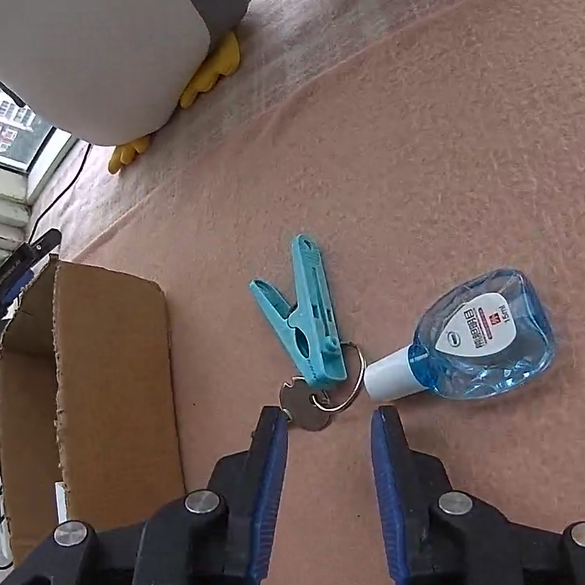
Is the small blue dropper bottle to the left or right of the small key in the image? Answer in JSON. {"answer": "right"}
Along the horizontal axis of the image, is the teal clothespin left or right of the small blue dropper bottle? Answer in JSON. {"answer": "left"}
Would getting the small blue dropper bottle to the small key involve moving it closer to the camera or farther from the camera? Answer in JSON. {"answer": "farther"}
